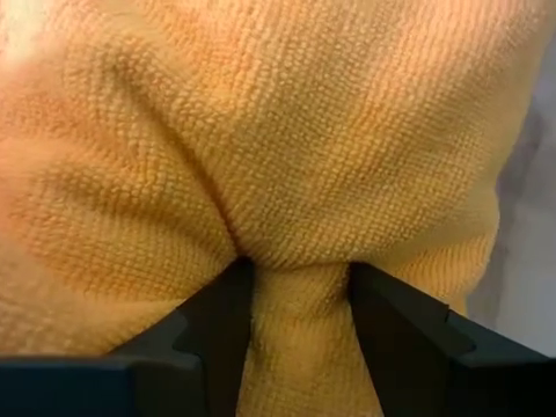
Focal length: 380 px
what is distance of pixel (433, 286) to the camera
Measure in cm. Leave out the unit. 10.5
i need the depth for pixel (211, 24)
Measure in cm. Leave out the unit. 8.3
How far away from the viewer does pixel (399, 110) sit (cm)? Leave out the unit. 8.9
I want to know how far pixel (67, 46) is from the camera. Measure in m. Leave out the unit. 0.082
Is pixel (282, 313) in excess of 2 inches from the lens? yep
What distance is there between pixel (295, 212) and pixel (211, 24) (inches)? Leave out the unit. 1.9
